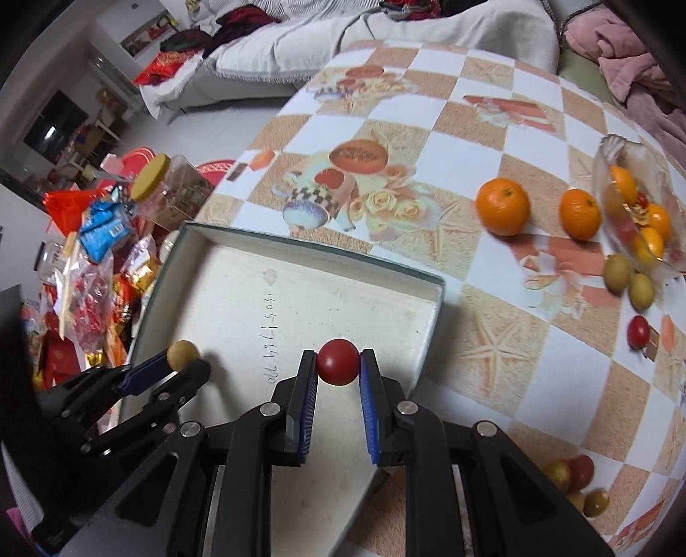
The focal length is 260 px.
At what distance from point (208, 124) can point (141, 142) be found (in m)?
1.555

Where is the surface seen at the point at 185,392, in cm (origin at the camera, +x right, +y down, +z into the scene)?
(-9.4, 6.2, 13.6)

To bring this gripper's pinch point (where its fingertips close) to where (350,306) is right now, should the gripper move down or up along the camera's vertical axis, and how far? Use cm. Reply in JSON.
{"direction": "up", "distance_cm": 2.8}

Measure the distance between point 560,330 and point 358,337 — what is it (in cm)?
13.4

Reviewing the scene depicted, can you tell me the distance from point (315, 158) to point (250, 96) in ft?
4.475

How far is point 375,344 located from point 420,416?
0.083 m

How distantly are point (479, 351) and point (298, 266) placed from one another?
13.4 centimetres

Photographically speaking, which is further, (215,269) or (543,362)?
(215,269)

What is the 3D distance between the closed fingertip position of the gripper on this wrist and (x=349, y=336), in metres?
0.032

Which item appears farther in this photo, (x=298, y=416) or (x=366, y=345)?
(x=366, y=345)

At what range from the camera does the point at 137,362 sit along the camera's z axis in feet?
0.580

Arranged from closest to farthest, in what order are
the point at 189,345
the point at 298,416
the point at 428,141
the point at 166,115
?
the point at 298,416 → the point at 189,345 → the point at 428,141 → the point at 166,115

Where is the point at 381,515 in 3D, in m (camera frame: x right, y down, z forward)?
(0.029, 0.141, 0.121)

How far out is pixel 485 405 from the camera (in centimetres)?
12.6

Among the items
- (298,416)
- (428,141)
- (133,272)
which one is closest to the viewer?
(298,416)

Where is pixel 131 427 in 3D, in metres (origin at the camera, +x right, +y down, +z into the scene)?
(-0.104, 0.068, 0.090)

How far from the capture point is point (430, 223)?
169mm

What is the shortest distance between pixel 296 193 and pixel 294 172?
2.6cm

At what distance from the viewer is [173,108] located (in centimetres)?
155.8

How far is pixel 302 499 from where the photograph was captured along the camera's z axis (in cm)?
13.4

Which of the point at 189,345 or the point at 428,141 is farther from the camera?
the point at 428,141

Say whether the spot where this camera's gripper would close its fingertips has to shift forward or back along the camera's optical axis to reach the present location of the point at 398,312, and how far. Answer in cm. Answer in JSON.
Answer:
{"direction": "forward", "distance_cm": 2.7}

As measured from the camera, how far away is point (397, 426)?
0.072m

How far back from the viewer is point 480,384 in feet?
0.429

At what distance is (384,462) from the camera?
63 mm

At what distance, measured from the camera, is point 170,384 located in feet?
0.431

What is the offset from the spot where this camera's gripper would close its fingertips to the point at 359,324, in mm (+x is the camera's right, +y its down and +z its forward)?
(13, -17, 31)
